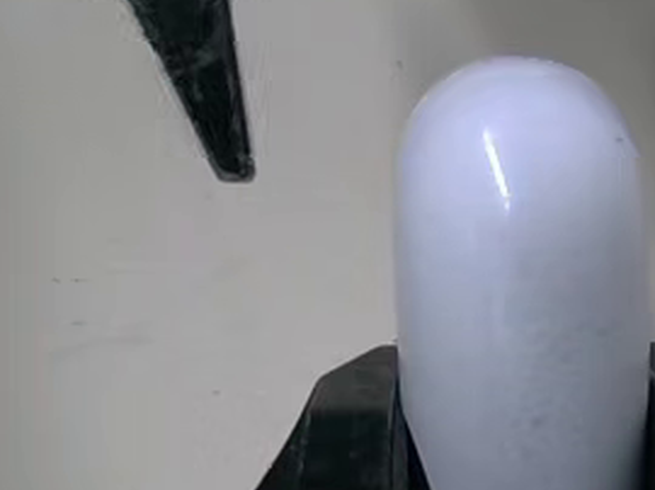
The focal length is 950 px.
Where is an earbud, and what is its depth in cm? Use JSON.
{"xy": [520, 255], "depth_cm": 6.9}
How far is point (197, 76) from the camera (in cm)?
8.4
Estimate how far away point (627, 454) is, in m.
0.074
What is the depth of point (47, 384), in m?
0.205
